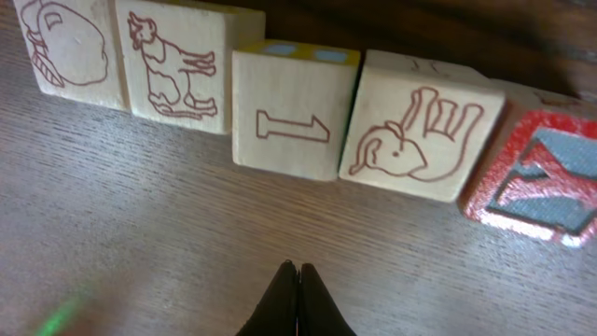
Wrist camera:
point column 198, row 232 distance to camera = 15 cm
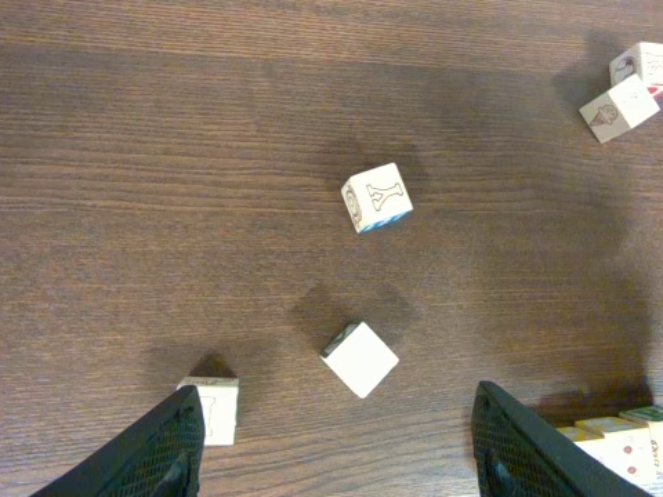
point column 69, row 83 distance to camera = 27 cm
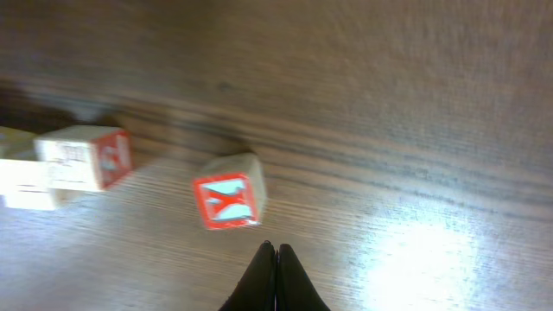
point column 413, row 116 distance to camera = 15 cm
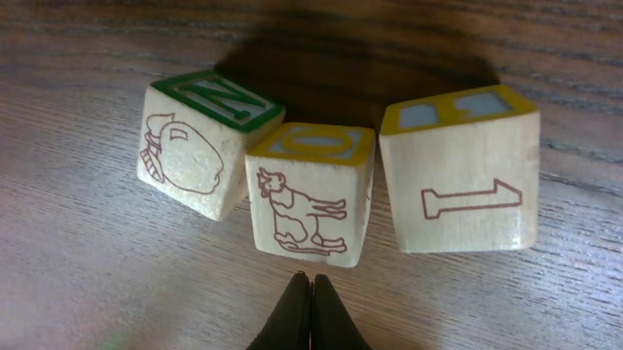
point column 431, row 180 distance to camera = 7 cm
